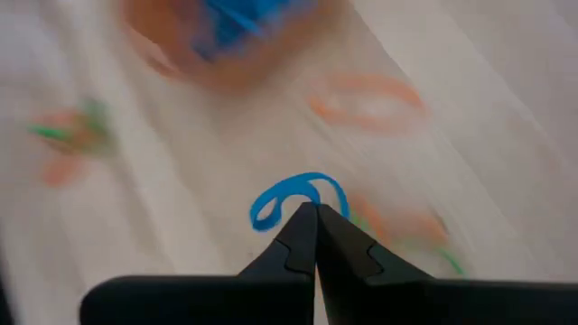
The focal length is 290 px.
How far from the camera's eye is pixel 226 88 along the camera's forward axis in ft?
0.80

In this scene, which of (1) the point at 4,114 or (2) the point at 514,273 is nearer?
(2) the point at 514,273

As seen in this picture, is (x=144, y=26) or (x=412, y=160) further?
(x=144, y=26)

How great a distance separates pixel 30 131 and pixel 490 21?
16.90 inches

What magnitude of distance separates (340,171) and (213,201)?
105 mm

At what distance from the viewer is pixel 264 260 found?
6.4 cm

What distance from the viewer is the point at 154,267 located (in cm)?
24.8

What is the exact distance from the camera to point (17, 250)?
29.7cm

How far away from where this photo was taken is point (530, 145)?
0.588ft

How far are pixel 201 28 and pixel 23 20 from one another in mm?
245

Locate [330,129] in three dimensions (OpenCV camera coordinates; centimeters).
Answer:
(3.0, -2.5, 21.6)

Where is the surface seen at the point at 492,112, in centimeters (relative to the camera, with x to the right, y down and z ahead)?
(13.0, -3.3, 18.7)

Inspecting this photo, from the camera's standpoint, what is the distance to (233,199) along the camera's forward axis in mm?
233

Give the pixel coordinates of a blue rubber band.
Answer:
(290, 187)

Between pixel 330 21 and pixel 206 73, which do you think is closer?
pixel 330 21

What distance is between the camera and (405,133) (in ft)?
0.66

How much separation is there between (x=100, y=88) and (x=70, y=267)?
17.5 cm

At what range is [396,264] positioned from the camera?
0.06 m
